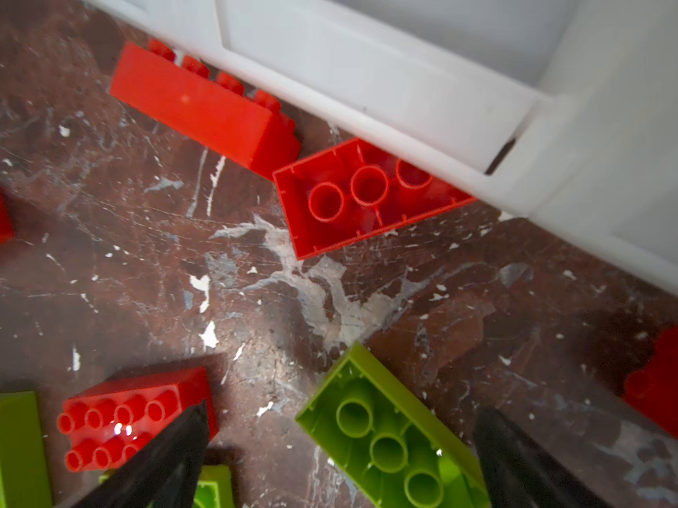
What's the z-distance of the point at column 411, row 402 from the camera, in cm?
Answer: Somewhere near 10.9 centimeters.
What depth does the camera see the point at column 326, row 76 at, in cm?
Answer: Somewhere near 8.3 centimeters.
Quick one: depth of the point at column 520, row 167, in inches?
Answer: The point at column 520, row 167 sits about 2.9 inches away.
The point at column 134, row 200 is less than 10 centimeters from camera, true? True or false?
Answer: False
